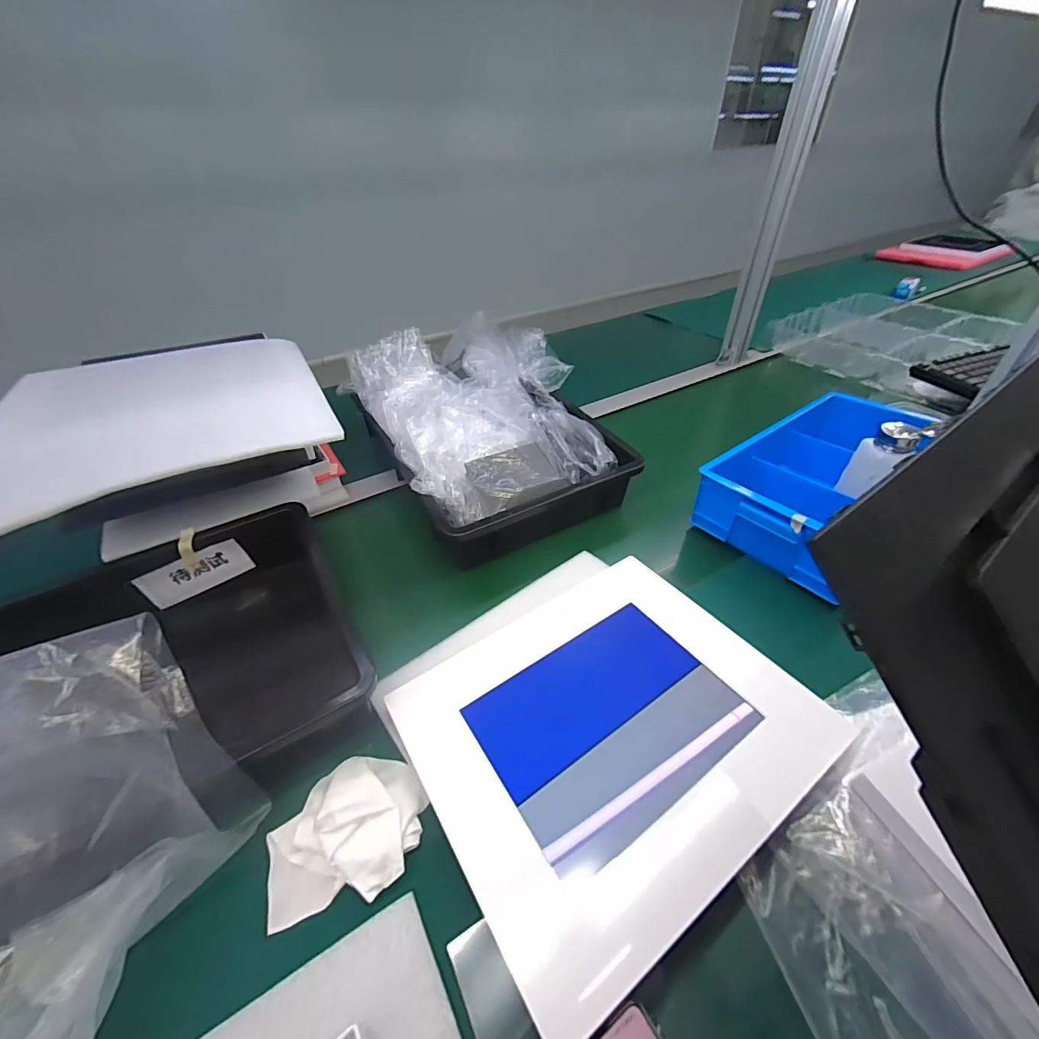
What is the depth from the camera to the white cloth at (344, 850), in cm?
33.7
